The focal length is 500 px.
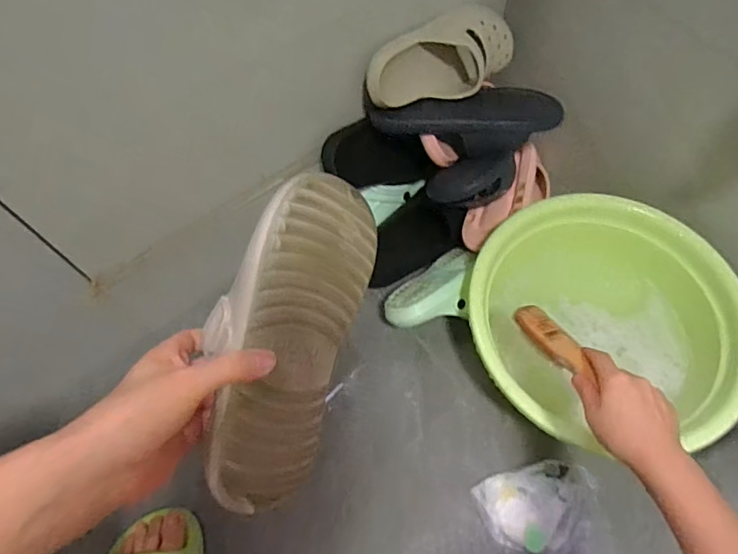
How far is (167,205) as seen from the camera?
0.642 meters

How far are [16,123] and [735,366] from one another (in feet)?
2.750

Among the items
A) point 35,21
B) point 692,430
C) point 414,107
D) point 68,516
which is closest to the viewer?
point 68,516

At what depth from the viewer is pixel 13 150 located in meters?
0.484

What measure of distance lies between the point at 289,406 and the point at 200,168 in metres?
0.396

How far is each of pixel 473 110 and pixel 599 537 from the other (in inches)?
23.20

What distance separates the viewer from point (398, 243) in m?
0.808

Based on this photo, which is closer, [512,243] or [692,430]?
[692,430]

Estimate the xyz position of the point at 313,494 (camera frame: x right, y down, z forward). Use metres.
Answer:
(-0.074, 0.293, 0.684)

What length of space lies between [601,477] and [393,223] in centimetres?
46.9

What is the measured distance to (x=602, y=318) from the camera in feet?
2.420

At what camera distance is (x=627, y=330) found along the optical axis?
2.386 feet

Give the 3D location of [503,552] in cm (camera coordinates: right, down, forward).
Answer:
(17.4, 35.3, 63.6)

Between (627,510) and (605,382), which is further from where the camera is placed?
(627,510)

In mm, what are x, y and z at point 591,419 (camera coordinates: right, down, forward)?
(212, 136, 469)

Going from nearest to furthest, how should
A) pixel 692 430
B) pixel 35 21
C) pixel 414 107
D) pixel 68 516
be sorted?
pixel 68 516
pixel 35 21
pixel 692 430
pixel 414 107

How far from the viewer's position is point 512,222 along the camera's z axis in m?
0.702

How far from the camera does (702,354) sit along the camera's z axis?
67.1cm

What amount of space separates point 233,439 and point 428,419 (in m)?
0.431

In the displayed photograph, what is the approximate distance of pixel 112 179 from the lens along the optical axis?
1.910 feet

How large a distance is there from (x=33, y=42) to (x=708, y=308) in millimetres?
810

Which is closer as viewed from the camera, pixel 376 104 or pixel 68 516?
pixel 68 516

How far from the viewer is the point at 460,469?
0.681 m
